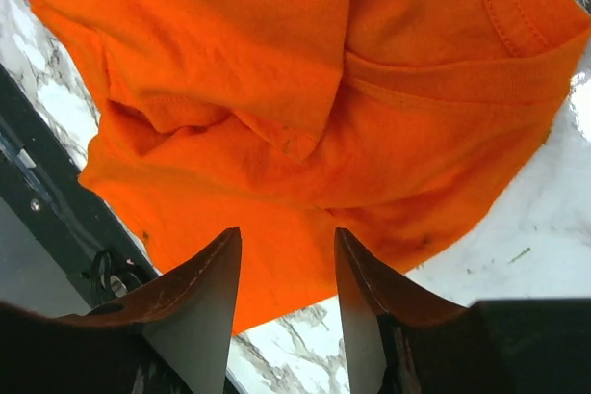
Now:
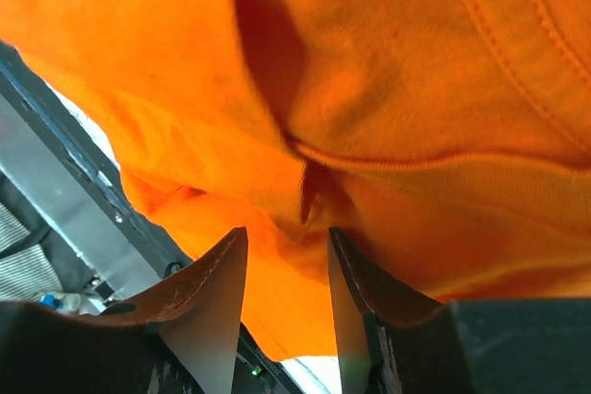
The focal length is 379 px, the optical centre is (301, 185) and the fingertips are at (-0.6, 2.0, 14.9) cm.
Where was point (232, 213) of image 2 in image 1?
[237, 146]
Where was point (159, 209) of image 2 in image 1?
[153, 149]
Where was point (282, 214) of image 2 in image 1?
[307, 124]
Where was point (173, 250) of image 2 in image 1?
[107, 235]
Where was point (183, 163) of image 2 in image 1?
[222, 81]
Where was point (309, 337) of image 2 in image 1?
[264, 299]
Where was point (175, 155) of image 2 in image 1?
[215, 74]
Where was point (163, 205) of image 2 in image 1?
[156, 148]
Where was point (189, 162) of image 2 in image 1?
[227, 81]
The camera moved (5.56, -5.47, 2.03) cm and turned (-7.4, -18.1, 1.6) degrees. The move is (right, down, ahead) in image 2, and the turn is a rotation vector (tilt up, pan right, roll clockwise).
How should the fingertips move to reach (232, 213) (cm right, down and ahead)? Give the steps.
Match in image 1: (237, 146)
Lens distortion: small
Corrected for the turn = (237, 146) rotated by (7.4, 18.1, -1.6) degrees = (356, 96)
Shift in x = 356 - 232 = 124 px
Pixels from centre = 356 - 301 = 55 px
Depth = (focal length * move right - pixels from centre * move ahead) / shift = (379 * 5.56 - 55 * 2.03) / 124 = (2107.24 - 111.65) / 124 = 1995.59 / 124 = 16.1 cm
Right of the camera = (x - centre x) * depth / focal length = (232 - 301) * 16.1 / 379 = -2.9 cm
Down from the camera = (y - centre y) * depth / focal length = (213 - 185) * 16.1 / 379 = 1.2 cm
From the fingertips = (right, down, depth) - fingertips = (-2.9, 1.2, 16.1) - (-0.6, 2.0, 14.9) = (-2.3, -0.8, 1.2) cm
Would closing now pinch that exact spot? maybe
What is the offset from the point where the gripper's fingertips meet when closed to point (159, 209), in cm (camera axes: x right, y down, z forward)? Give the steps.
Match in image 1: (153, 149)
Lens distortion: small
Corrected for the turn = (153, 149) rotated by (7.4, 18.1, -1.6) degrees = (277, 105)
Shift in x = 277 - 159 = 118 px
Pixels from centre = 277 - 301 = -24 px
Depth = (focal length * move right - pixels from centre * move ahead) / shift = (379 * 5.56 - (-24) * 2.03) / 118 = (2107.24 - (-48.72)) / 118 = 2155.96 / 118 = 18.3 cm
Right of the camera = (x - centre x) * depth / focal length = (159 - 301) * 18.3 / 379 = -6.9 cm
Down from the camera = (y - centre y) * depth / focal length = (209 - 185) * 18.3 / 379 = 1.2 cm
From the fingertips = (right, down, depth) - fingertips = (-6.9, 1.2, 18.3) - (-0.6, 2.0, 14.9) = (-6.3, -0.8, 3.4) cm
Would closing now pinch that exact spot? no
